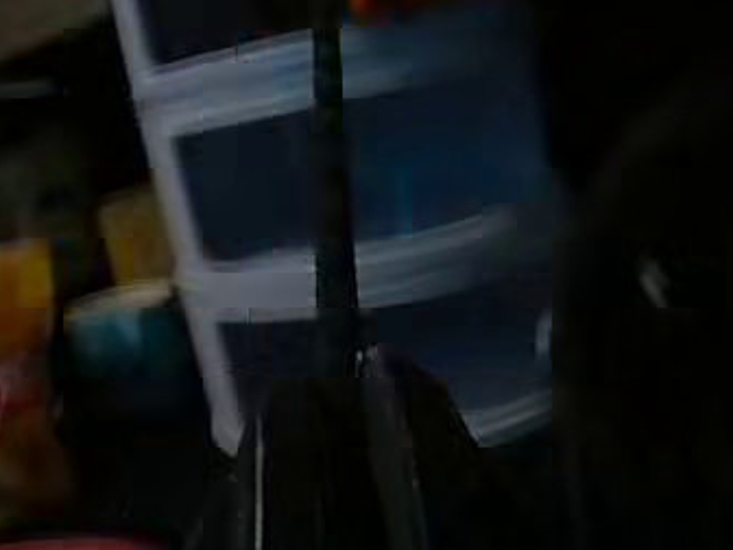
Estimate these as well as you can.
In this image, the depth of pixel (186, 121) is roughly 45 cm.
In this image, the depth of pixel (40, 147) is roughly 69 cm.
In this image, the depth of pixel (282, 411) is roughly 9 cm.
